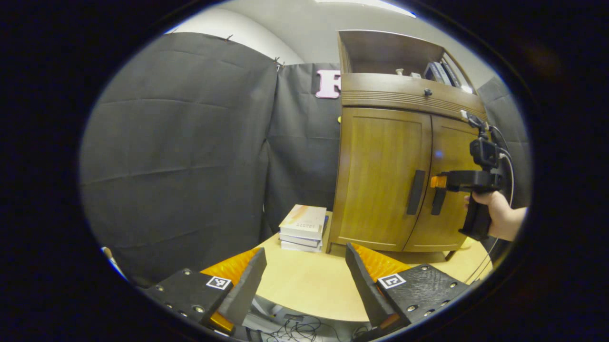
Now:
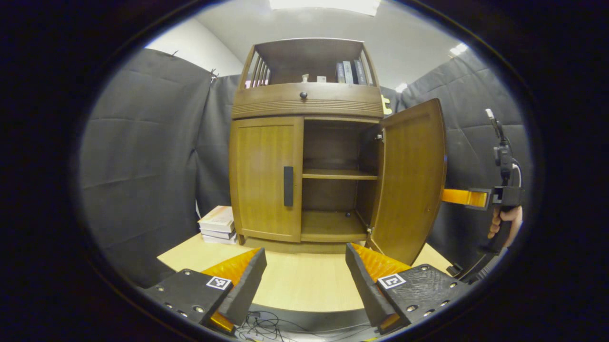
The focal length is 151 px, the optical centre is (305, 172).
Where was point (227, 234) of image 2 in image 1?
[316, 242]
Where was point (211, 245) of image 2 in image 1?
[290, 253]
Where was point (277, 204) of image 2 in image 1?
[393, 211]
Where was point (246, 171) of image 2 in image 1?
[363, 171]
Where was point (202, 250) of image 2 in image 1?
[279, 258]
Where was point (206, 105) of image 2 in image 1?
[277, 93]
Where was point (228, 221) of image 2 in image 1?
[317, 226]
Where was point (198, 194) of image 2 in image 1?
[267, 189]
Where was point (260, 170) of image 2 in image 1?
[382, 171]
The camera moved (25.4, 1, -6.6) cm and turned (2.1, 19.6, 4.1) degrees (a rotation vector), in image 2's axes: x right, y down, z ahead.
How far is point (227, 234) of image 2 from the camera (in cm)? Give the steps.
Match in image 1: (316, 242)
Lens distortion: too large to triangulate
Depth by eye ~ 61.4 cm
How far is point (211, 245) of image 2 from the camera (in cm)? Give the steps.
Match in image 1: (290, 253)
Lens distortion: too large to triangulate
Depth by eye ~ 57.4 cm
